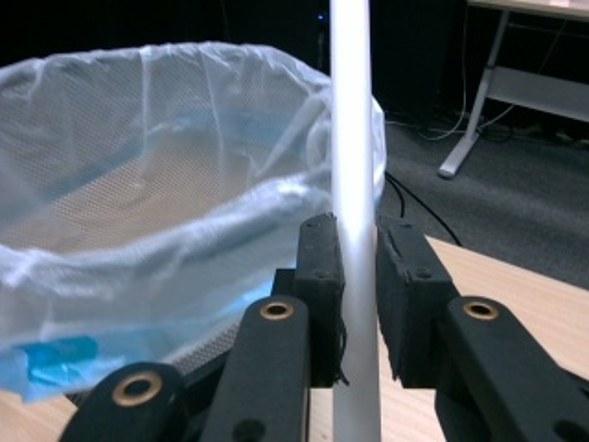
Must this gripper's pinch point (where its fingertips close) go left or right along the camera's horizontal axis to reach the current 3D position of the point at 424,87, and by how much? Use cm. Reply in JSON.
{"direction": "right", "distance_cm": 59.1}

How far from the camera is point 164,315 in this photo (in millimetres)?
152

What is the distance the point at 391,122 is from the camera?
6.988 ft

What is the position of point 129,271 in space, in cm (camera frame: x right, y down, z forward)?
(-5.6, 1.7, 14.0)

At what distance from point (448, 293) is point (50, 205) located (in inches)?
12.39

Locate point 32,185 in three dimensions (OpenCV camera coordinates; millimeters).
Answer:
(-182, -25, 290)

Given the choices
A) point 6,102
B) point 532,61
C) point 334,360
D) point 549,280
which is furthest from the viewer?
point 532,61

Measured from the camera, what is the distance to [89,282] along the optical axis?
139 millimetres

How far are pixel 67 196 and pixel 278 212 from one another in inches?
9.17

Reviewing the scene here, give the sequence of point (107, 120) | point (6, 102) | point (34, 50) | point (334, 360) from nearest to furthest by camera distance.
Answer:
1. point (334, 360)
2. point (6, 102)
3. point (107, 120)
4. point (34, 50)

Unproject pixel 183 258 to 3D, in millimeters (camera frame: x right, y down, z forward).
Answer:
(-39, 13, 145)

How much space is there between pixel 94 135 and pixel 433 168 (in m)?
1.69

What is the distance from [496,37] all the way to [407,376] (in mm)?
1960

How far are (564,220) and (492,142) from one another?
60.5 cm

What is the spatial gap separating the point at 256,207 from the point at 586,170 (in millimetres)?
2155

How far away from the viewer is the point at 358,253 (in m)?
0.10

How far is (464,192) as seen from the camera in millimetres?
1663

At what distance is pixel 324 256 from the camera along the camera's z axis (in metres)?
0.08

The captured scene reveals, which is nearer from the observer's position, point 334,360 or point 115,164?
point 334,360

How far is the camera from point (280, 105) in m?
0.29

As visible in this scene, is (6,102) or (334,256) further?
(6,102)

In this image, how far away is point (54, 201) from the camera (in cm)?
30.9

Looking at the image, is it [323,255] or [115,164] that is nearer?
[323,255]

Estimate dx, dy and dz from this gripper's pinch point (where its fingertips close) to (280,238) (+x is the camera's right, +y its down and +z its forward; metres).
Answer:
(-0.022, 0.001, 0.050)

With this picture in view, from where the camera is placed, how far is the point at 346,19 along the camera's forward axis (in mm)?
121

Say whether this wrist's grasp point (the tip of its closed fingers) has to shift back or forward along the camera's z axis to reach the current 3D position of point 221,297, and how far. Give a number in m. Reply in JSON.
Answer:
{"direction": "forward", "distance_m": 0.044}

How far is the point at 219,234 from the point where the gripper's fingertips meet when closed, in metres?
0.06
